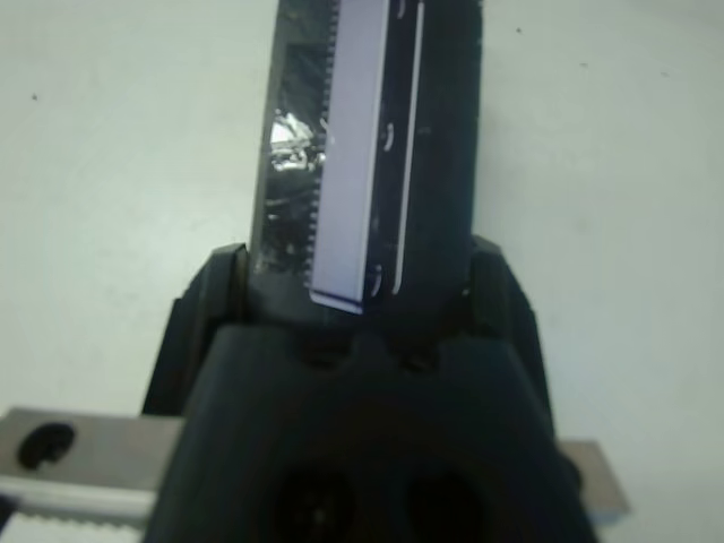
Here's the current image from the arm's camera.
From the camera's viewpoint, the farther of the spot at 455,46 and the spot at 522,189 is the spot at 522,189.
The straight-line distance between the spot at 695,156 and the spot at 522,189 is 7.4 cm.
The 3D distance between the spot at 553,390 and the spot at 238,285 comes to 10.0 cm.
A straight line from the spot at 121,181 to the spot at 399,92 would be 11.0 cm long.
